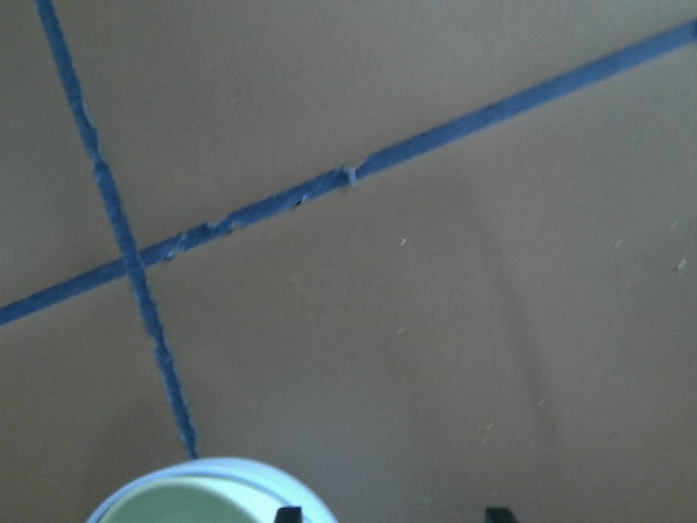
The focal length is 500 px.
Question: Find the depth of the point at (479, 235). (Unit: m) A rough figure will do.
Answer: 0.24 meters

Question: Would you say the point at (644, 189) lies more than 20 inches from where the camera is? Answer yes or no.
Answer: No

